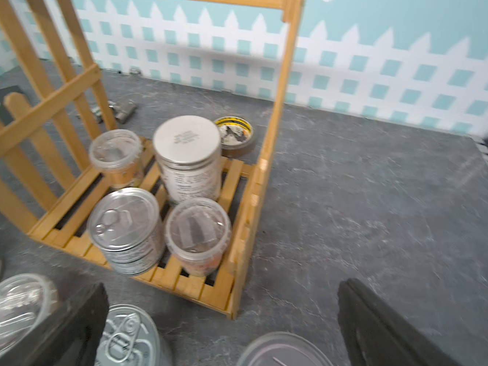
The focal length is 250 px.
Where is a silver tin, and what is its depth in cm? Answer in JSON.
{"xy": [125, 229], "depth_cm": 27.1}
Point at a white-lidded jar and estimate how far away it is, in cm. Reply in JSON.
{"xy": [186, 137], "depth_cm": 30.8}
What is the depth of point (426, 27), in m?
0.443
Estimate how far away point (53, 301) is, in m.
0.242
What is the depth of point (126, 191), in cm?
30.2
